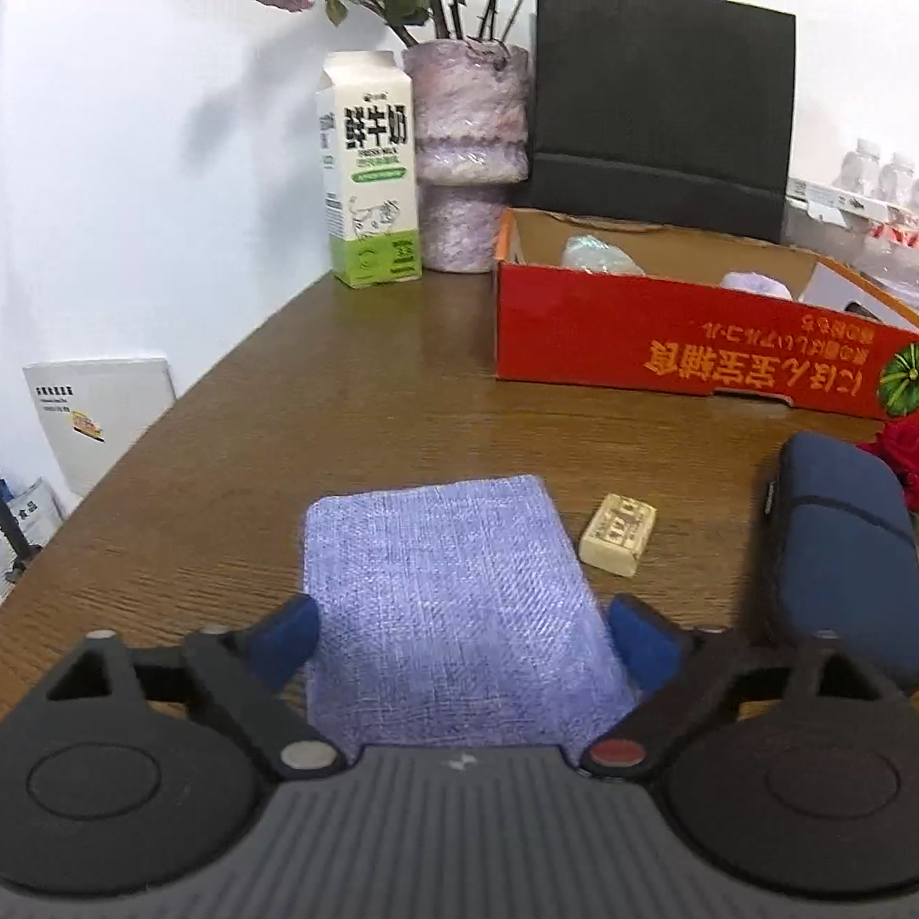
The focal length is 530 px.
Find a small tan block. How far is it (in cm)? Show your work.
Position in the image: (618, 534)
Edge pixels: (586, 524), (647, 544)
Size in the image = sqrt((647 - 586)^2 + (544 - 524)^2) = 64 px
Physical size ≈ 2.3 cm
Distance from the camera = focal length * physical size / size in the image = 530 * 2.3 / 64 = 19.0 cm
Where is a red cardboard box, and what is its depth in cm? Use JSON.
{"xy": [680, 340], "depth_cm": 27.4}
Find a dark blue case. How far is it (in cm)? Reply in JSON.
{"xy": [843, 552], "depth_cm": 14.7}
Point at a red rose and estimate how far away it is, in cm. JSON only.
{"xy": [913, 460], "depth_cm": 19.8}
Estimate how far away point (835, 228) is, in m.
0.405
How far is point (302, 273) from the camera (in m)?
0.639
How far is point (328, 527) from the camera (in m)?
0.181
